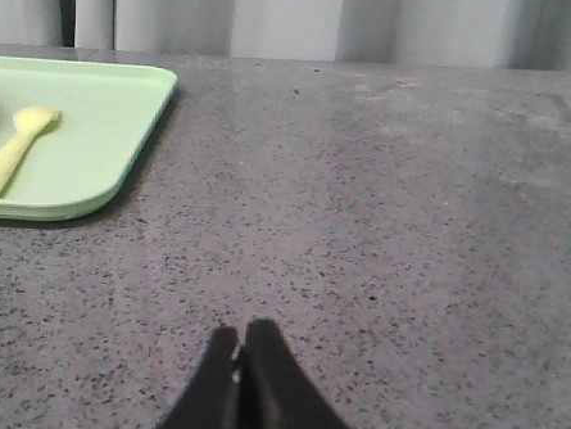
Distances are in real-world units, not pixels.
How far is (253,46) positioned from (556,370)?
18.72 inches

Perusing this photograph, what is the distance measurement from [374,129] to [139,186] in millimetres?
192

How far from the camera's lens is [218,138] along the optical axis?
17.10 inches

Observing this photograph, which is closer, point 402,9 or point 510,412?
point 510,412

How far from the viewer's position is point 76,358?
0.752ft

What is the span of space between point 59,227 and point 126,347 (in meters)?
0.101

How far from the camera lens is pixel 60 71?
536 millimetres

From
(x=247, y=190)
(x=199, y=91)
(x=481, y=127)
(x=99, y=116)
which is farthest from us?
(x=199, y=91)

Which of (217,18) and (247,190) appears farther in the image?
(217,18)

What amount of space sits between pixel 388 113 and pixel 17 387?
0.362 m

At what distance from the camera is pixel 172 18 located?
627mm

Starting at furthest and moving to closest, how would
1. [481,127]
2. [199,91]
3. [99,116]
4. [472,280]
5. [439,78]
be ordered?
[439,78] > [199,91] > [481,127] > [99,116] > [472,280]

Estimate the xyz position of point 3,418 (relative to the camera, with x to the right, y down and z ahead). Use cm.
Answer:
(-9.2, 6.6, 20.3)

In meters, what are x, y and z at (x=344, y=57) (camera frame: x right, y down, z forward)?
(0.059, -0.159, 0.642)

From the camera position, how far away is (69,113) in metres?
0.453

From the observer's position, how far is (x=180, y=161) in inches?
15.54

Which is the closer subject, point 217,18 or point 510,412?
point 510,412

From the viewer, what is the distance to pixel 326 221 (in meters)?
0.337

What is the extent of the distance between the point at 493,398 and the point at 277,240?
0.125m

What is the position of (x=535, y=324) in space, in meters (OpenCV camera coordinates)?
(0.102, 0.045, 0.271)

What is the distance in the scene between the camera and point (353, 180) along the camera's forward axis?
38.6 centimetres

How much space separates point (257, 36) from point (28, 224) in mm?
386

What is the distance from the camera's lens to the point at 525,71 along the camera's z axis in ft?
2.098
